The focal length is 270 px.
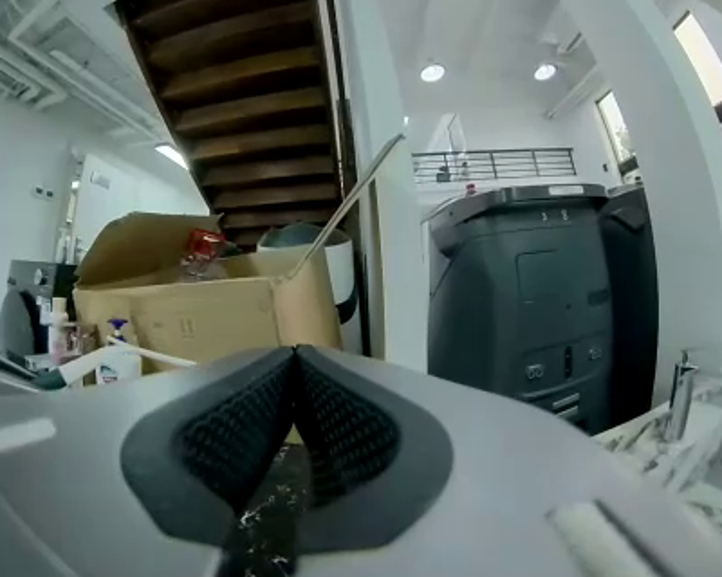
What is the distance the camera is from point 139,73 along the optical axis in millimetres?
1116

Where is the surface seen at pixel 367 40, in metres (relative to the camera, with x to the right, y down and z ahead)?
(0.056, -0.706, 0.594)

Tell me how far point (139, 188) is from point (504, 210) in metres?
3.572

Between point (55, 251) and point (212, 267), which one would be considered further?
point (55, 251)

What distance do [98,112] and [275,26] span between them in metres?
2.289

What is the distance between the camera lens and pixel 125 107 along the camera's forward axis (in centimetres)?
143.8

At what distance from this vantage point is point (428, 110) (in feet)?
16.346

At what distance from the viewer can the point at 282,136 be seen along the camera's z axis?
1688 mm

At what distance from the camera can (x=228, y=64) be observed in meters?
1.199

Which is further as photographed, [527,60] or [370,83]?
[527,60]

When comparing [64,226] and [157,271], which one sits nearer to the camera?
[157,271]

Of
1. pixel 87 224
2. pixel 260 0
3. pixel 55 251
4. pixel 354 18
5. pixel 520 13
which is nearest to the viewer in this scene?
pixel 354 18

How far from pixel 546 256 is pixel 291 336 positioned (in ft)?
2.305

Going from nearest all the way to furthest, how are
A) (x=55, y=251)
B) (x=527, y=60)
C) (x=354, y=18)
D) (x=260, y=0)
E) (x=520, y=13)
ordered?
(x=354, y=18)
(x=260, y=0)
(x=55, y=251)
(x=520, y=13)
(x=527, y=60)

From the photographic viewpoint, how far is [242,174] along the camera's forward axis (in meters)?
1.923

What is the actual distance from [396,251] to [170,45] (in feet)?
6.125

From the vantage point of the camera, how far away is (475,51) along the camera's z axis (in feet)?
13.194

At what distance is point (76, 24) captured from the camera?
53.7 cm

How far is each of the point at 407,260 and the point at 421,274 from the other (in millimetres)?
46

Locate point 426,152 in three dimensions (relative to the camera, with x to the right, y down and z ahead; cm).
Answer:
(155.4, -289.0, 553.6)

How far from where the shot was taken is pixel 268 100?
1.436 metres

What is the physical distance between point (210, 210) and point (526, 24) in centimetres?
608.1

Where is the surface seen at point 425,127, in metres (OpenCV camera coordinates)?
(1.554, -3.430, 5.354)
